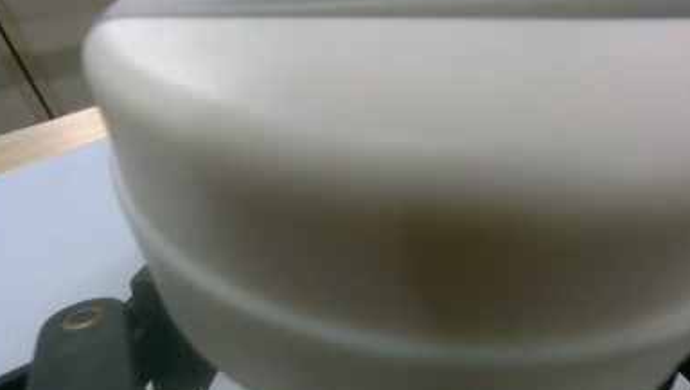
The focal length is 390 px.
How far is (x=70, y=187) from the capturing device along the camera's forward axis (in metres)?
0.21

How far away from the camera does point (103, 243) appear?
175 mm

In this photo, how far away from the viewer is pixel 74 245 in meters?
0.17

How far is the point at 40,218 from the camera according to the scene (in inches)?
7.43

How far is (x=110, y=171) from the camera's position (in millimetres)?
216

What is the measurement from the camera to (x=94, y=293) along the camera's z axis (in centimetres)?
15.4

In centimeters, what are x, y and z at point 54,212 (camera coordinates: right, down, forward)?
(-14.0, 0.9, 19.1)

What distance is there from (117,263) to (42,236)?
1.75 inches

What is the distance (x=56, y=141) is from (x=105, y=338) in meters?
0.29

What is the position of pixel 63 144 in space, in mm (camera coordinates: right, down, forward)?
(-199, -36, 282)

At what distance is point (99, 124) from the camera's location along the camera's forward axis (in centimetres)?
30.4

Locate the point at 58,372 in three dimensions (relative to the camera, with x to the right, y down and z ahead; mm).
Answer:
(-37, 23, 51)

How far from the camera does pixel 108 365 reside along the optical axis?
53mm

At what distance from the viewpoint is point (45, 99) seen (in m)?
1.16
